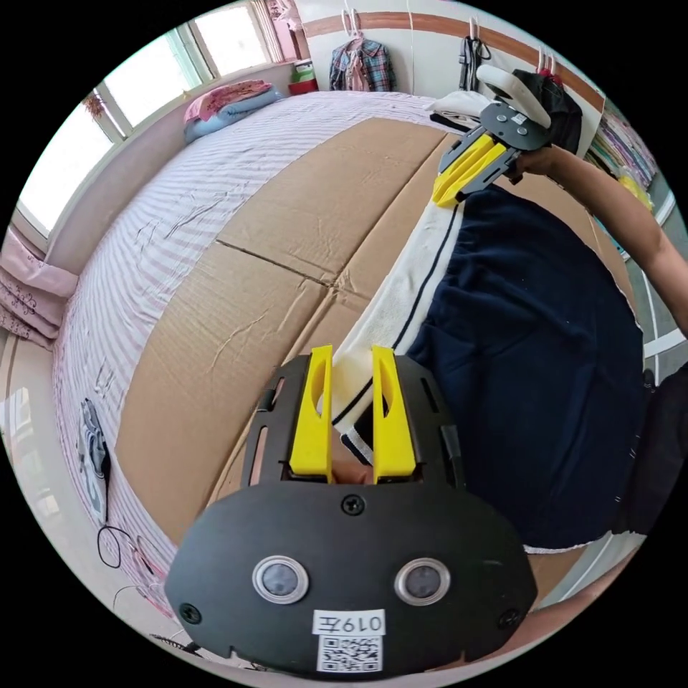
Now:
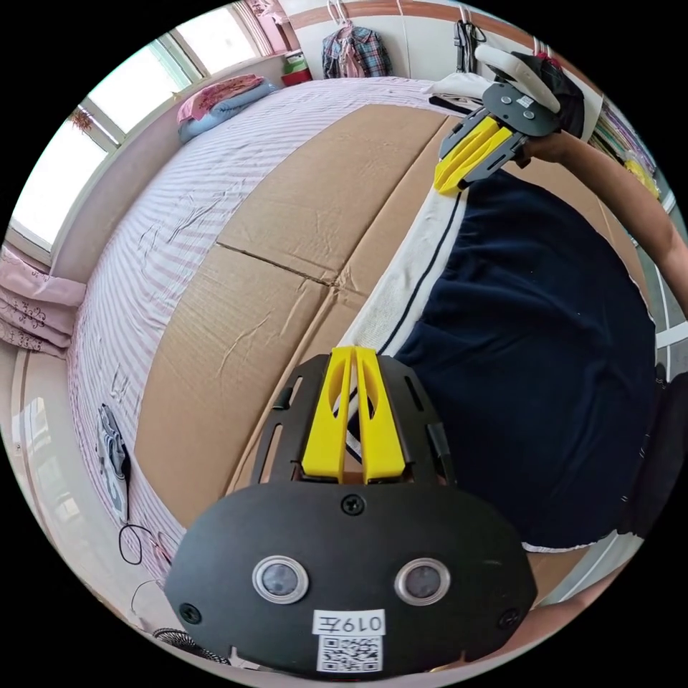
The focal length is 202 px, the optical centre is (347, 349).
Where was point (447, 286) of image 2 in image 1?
[448, 290]
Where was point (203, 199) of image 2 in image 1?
[204, 198]
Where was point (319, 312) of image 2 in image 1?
[317, 310]
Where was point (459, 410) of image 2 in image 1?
[456, 410]
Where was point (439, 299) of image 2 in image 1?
[442, 302]
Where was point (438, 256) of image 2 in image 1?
[438, 261]
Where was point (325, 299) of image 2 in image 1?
[324, 299]
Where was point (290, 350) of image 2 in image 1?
[286, 346]
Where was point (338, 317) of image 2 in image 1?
[337, 317]
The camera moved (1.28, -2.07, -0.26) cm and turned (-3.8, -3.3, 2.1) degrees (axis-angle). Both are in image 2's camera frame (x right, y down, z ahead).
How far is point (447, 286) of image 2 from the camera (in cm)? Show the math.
Same point in image 1: (448, 290)
Lens distortion: too large to triangulate
Depth by eye ≈ 24.5 cm
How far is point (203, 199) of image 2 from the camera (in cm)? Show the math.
Same point in image 1: (204, 198)
Lens distortion: too large to triangulate
Depth by eye ≈ 51.0 cm
